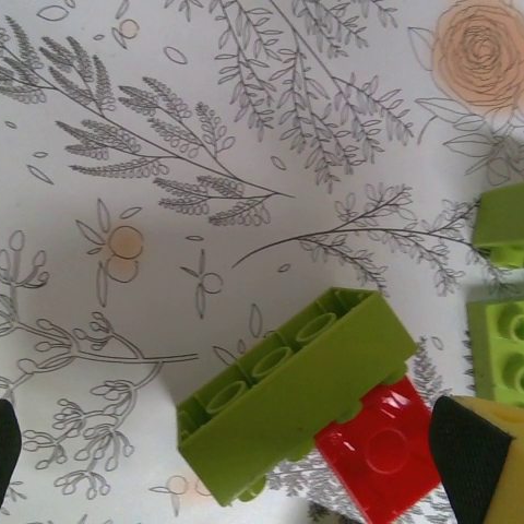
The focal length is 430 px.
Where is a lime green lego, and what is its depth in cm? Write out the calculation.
Position in the image: (258, 415)
Edge pixels: (193, 468), (393, 314)
Apparent span = sqrt((393 - 193)^2 + (468 - 314)^2) = 252 px
Physical span: about 6.3 cm
Distance = focal length * physical span / apparent span = 430 * 6.3 / 252 = 10.8 cm
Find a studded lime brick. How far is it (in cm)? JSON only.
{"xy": [514, 333], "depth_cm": 13.3}
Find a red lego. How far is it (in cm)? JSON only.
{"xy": [379, 455], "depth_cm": 11.2}
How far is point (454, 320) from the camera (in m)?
0.142
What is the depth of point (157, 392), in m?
0.132
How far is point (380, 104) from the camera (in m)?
0.142
